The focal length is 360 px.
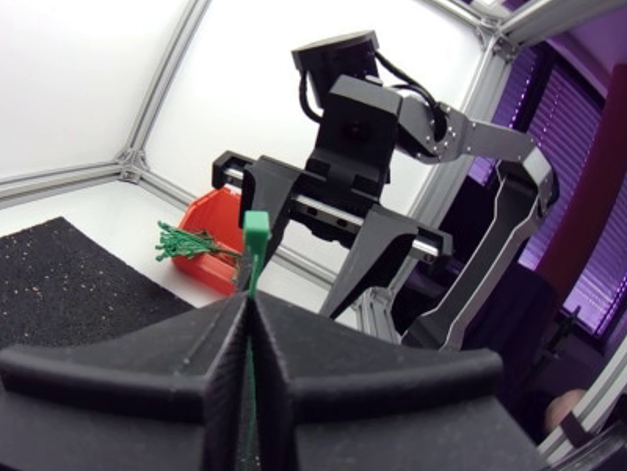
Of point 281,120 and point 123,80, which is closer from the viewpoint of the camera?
point 123,80

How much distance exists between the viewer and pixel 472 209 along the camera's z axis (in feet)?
6.179

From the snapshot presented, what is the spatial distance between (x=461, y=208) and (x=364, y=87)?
73.87 inches

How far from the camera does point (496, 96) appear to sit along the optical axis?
0.734m

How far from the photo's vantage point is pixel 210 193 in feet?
2.189

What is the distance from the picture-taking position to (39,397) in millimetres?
33

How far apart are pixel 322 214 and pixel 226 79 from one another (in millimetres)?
702

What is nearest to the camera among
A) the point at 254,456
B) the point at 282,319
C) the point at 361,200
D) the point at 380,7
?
the point at 282,319

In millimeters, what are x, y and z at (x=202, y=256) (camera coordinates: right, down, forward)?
(-178, 36, 557)

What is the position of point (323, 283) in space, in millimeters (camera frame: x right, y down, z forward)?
(27, 117, 870)

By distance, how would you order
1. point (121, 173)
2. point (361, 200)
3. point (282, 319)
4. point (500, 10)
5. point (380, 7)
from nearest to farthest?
point (282, 319)
point (361, 200)
point (500, 10)
point (380, 7)
point (121, 173)

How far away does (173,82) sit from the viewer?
0.787 metres

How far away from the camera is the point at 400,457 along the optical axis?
0.033 meters

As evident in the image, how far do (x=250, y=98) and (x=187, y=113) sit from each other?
0.167 meters

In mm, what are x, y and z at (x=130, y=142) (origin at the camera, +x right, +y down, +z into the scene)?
(-464, -238, 803)

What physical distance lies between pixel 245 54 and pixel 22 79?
0.522 m

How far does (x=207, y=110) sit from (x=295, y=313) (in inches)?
32.75

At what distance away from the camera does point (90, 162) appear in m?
0.692

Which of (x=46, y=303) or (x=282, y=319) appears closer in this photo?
(x=282, y=319)

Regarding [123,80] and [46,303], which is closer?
[46,303]

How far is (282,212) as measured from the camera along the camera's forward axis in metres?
0.204

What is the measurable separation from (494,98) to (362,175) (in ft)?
2.377

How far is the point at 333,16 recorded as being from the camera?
731mm
